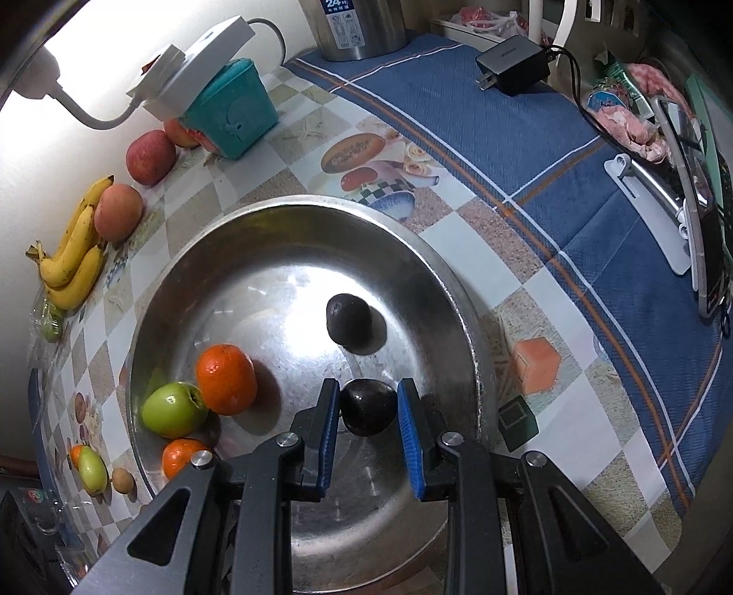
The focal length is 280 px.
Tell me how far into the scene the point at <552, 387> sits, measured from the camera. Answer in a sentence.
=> The camera's distance to the point at <552, 387> comes out to 0.123 metres.
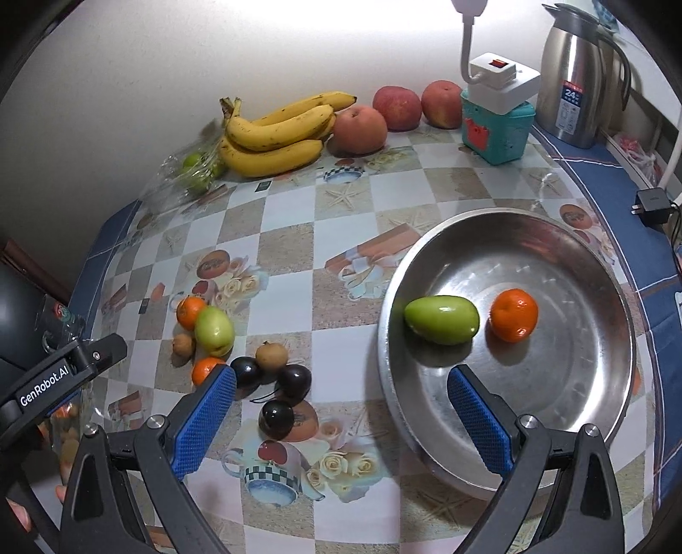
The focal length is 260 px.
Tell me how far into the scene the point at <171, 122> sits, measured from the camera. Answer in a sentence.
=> The camera's distance to the point at <171, 122> comes out to 0.363 metres.
